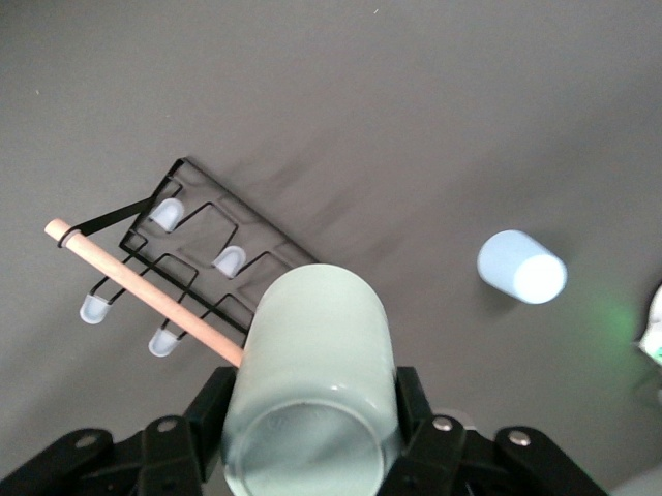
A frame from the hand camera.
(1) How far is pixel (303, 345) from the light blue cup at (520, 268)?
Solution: 0.364 metres
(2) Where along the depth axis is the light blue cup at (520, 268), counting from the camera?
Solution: 0.428 metres
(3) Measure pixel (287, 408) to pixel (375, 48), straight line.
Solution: 0.420 metres
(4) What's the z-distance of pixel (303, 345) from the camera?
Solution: 0.131 metres
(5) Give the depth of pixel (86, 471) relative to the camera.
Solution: 0.099 metres
